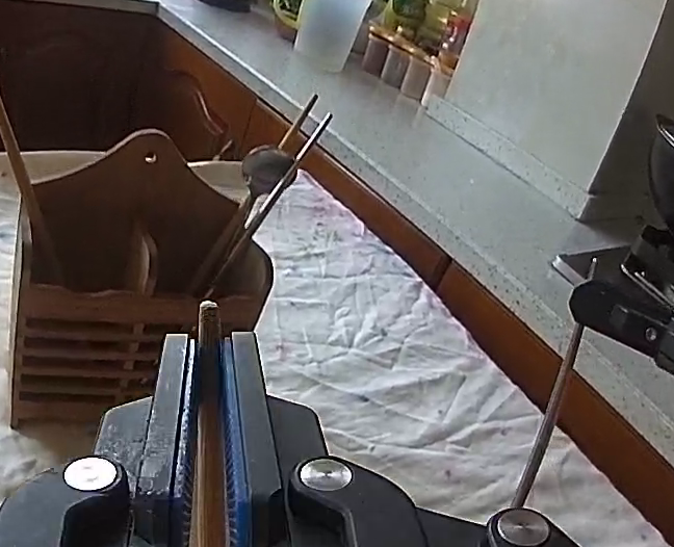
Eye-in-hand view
* **point (589, 131) camera range:** 0.929 metres
* **point (317, 361) to point (494, 146) dist:** 0.665 metres
* **point (317, 361) range from camera:** 0.543 metres
* **point (494, 146) depth estimate:** 1.069 metres
